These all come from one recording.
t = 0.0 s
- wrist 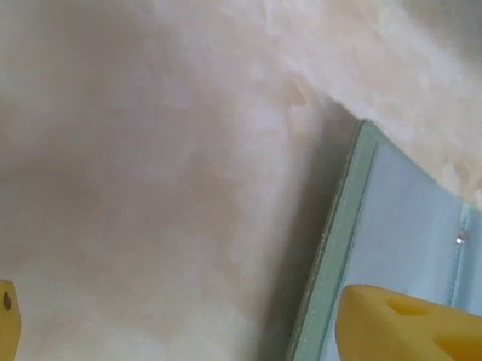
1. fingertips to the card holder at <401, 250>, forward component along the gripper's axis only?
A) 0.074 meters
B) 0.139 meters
A)
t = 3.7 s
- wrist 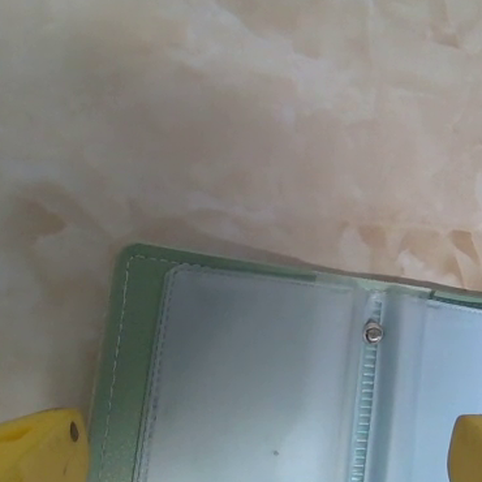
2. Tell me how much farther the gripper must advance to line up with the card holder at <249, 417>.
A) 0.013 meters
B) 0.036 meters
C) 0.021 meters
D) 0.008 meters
B)
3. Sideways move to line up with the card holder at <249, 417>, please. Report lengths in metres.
Left 0.005 meters.
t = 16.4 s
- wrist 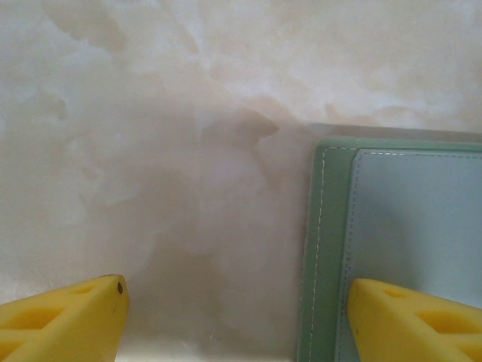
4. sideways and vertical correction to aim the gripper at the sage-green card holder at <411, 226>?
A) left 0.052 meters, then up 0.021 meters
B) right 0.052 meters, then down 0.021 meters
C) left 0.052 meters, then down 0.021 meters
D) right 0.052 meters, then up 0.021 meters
D)
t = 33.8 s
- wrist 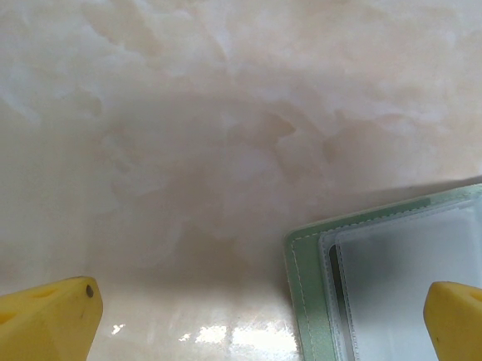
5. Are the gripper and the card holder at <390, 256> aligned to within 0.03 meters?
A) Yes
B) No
B)
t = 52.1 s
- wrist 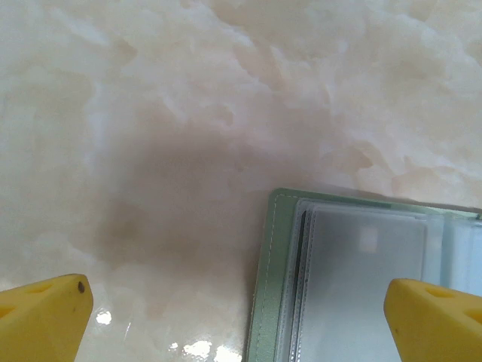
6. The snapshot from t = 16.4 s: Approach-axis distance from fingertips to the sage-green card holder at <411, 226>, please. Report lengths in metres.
0.005 meters.
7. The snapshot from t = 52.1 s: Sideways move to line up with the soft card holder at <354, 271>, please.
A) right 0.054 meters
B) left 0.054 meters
A)
